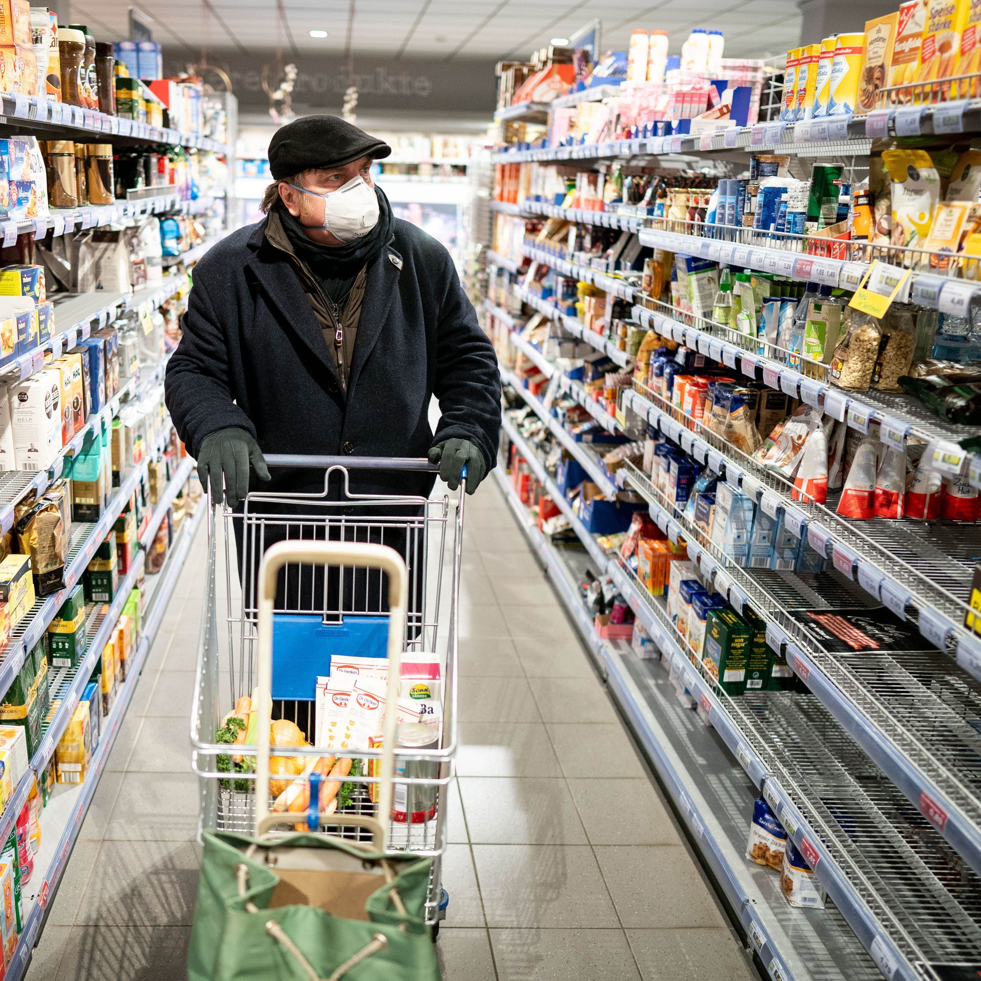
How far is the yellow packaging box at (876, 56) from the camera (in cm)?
235.5
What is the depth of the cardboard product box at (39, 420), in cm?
291.0
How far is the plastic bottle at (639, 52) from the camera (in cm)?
505.5
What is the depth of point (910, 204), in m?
2.279
